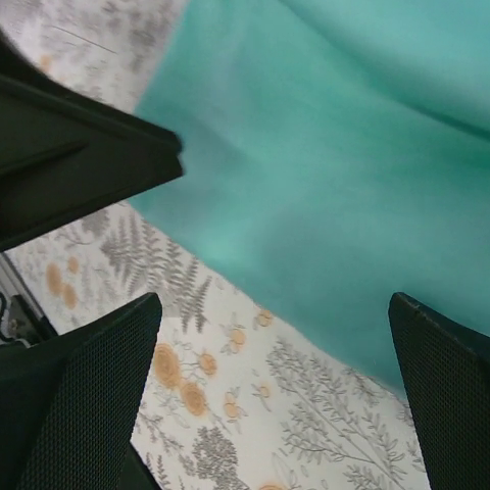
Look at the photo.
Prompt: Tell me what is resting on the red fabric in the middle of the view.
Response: There is no red fabric in view; the large piece of fabric is teal green, and nothing is clearly resting on it.

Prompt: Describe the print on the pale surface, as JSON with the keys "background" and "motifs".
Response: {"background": "off-white", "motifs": ["grey leafy plants", "orange-yellow round shapes"]}

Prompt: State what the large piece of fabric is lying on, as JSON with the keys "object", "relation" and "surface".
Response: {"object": "fabric", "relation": "on", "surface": "patterned covering"}

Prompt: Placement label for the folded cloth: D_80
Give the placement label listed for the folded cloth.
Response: The placement label for the folded cloth is D_80.

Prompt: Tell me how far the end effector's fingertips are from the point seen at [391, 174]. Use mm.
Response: 89 mm

